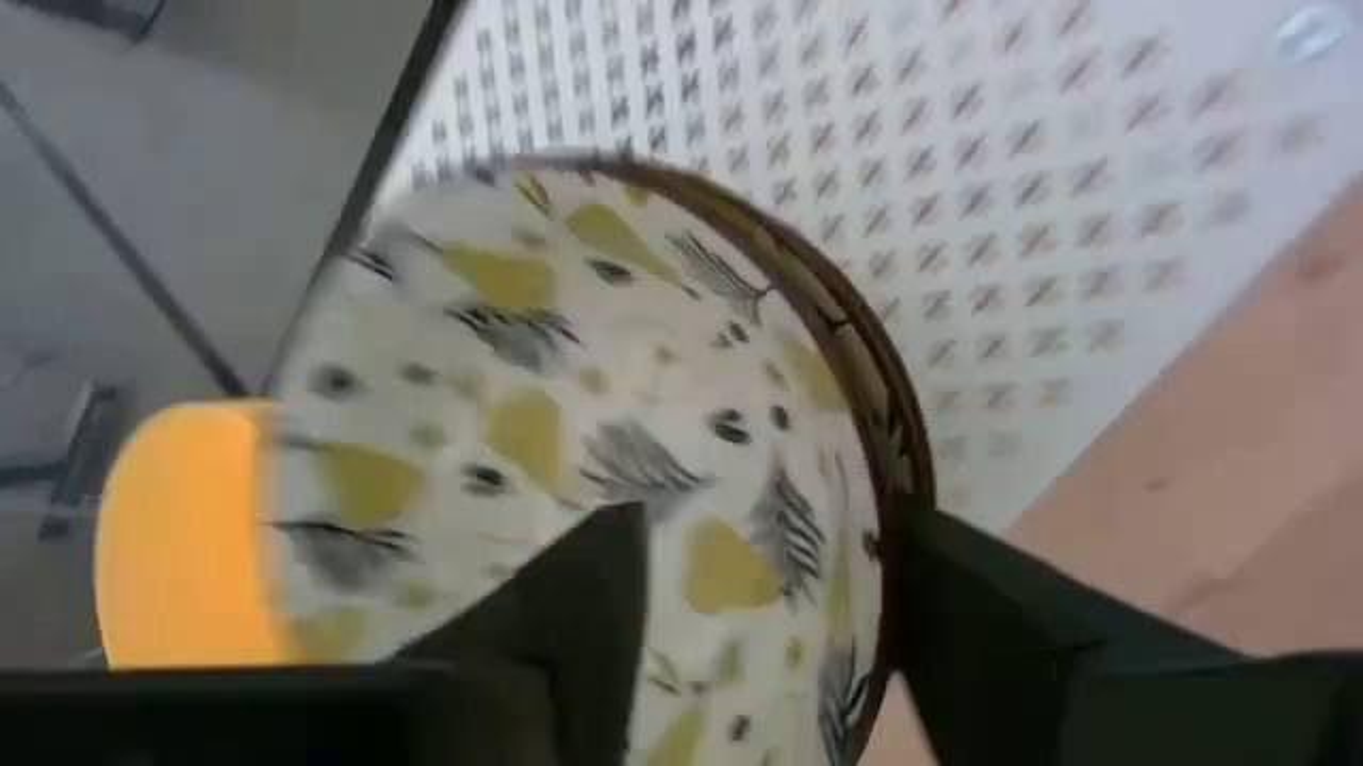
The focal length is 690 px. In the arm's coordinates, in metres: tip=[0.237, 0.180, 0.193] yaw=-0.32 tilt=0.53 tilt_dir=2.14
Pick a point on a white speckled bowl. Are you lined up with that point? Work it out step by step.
White speckled bowl: at (576, 445)
Going straight down, the gripper lands at: (846, 459)
Error right in the image ≈ -0.035 m
Error up in the image ≈ 0.008 m
Image right, in the arm's axes = (cos(yaw), sin(yaw)) = (cos(-0.32), sin(-0.32)) = (0.949, -0.315)
Image up, in the arm's axes = (-sin(yaw), cos(yaw)) = (0.315, 0.949)
Move = error right × image right + error up × image up = -0.035 × (0.949, -0.315) + 0.008 × (0.315, 0.949) = (-0.031, 0.019) m
Goal = tip + move = (0.237, 0.180) + (-0.031, 0.019) = (0.206, 0.199) m
Distance to move = √((-0.031)² + 0.019²) = 0.036 m
Lined up (within 0.02 m)? 0.036 ≥ 0.02, so no
